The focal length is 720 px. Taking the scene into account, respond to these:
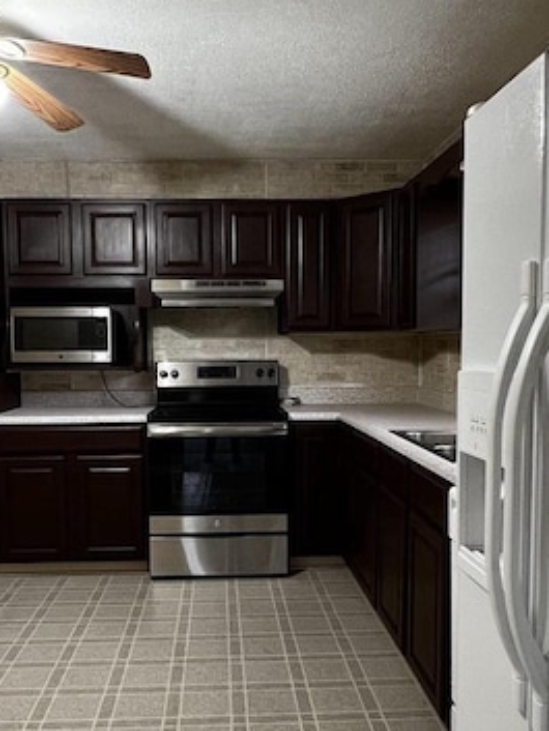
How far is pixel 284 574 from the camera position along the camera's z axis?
4054 mm

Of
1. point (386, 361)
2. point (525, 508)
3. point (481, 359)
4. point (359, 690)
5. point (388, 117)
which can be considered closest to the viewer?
point (525, 508)

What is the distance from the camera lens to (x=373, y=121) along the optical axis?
4.03m

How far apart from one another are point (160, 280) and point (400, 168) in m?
1.77

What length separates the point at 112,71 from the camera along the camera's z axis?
2.41 m

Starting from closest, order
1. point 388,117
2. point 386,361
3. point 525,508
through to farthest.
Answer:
point 525,508 → point 388,117 → point 386,361

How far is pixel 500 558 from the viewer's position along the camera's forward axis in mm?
1119

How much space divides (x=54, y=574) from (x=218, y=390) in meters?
1.51

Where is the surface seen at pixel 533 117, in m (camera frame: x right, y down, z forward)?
(0.40, -0.38, 1.18)

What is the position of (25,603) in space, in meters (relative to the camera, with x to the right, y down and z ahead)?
(-1.31, 1.26, 3.65)

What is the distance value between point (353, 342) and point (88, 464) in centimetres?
192

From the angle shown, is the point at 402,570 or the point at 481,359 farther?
the point at 402,570

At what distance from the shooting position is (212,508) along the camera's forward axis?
400 cm

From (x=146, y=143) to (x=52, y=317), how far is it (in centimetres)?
116

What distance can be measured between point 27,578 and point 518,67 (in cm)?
361

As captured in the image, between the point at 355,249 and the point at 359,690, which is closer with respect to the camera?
the point at 359,690

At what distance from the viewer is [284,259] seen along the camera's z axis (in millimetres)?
4511

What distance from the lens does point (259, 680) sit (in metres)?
2.76

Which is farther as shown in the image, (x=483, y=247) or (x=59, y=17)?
(x=59, y=17)

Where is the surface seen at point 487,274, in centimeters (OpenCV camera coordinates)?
(38, -16, 134)

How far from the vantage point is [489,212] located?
134cm

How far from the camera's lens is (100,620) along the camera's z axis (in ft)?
11.2

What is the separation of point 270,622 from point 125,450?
4.40 ft
